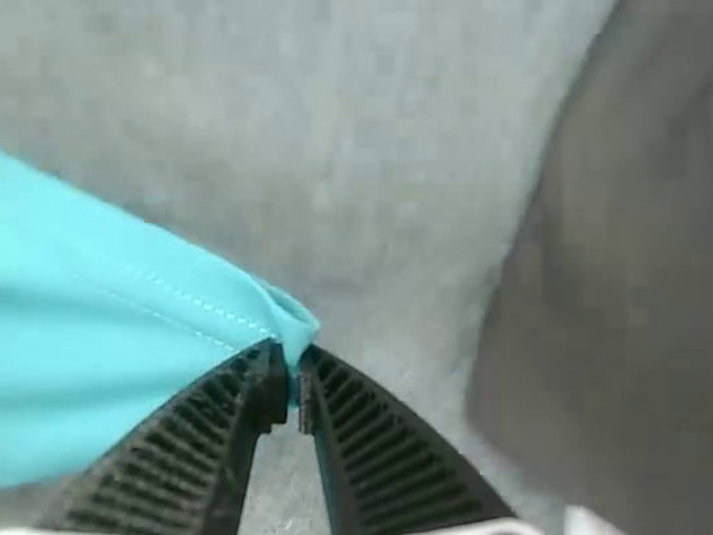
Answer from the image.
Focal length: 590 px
The point at (79, 163) lies at roughly 192 mm from the camera.
The point at (93, 130) lies at roughly 192 mm from the camera.
The point at (266, 11) lies at roughly 193 mm from the camera.
The point at (572, 356) lies at roughly 182 mm from the camera.
The point at (405, 320) lies at roughly 205 mm from the camera.
The point at (17, 407) lies at roughly 174 mm from the camera.
